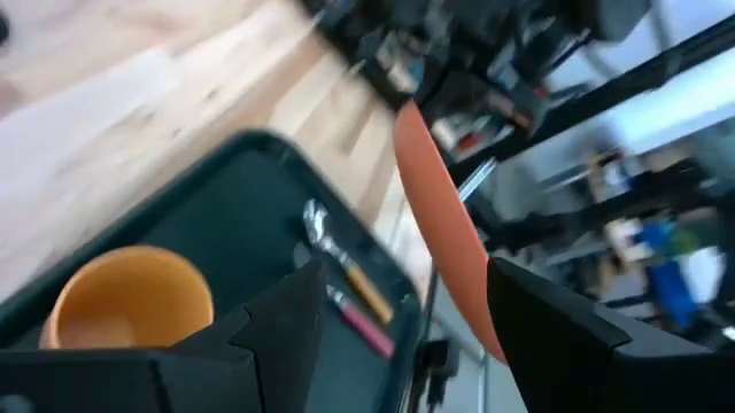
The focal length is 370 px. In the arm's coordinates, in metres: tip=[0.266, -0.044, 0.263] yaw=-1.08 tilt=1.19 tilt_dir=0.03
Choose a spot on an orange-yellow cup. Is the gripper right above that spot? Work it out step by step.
Orange-yellow cup: pixel (133, 302)
Spot straight below the gripper: (94, 392)
Offset right in the picture ≈ -0.007 m (measured parallel to the ground, though from here the point appears right of the landing spot)
Offset up in the picture ≈ 0.055 m
Picture right, in the arm's axes = (cos(yaw), sin(yaw)) = (cos(-1.08), sin(-1.08)) = (0.471, -0.882)
Picture up, in the arm's axes = (-sin(yaw), cos(yaw)) = (0.882, 0.471)
Move = offset right × picture right + offset up × picture up = -0.007 × (0.471, -0.882) + 0.055 × (0.882, 0.471) = (0.045, 0.032) m
Target = tip + move = (0.266, -0.044) + (0.045, 0.032) = (0.311, -0.012) m
Distance to move = √(0.045² + 0.032²) = 0.055 m
Lined up (within 0.02 m)? 0.055 ≥ 0.02, so no
